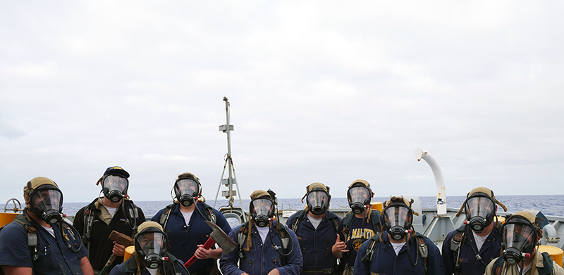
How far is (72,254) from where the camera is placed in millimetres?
3605

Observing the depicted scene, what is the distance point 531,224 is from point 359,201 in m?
1.92

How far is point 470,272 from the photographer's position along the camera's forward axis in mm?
3904

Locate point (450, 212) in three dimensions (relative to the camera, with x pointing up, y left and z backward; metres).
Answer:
(-2.44, -5.45, -12.30)

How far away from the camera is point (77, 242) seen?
147 inches

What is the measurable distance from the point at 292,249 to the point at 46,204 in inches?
96.9

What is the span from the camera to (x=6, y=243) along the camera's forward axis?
122 inches

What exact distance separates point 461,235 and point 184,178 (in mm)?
3217

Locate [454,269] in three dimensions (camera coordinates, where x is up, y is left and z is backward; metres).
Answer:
(-1.41, -1.85, -4.07)

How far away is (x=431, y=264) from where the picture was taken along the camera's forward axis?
3.78 meters

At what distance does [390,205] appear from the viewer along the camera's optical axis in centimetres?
386

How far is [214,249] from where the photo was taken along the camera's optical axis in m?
4.57

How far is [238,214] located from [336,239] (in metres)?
4.70

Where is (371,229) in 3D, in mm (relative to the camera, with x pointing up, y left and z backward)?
(-1162, -1131, -4777)

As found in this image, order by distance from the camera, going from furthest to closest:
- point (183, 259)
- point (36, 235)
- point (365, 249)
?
1. point (183, 259)
2. point (365, 249)
3. point (36, 235)

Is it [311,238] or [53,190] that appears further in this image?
[311,238]

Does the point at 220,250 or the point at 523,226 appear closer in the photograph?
the point at 523,226

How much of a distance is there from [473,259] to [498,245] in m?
0.29

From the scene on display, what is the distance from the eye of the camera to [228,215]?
9.10 metres

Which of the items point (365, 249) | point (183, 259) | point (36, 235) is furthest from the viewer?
point (183, 259)

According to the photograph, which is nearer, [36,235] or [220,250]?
[36,235]

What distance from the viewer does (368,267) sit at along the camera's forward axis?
12.8 ft

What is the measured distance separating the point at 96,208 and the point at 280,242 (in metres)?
2.19
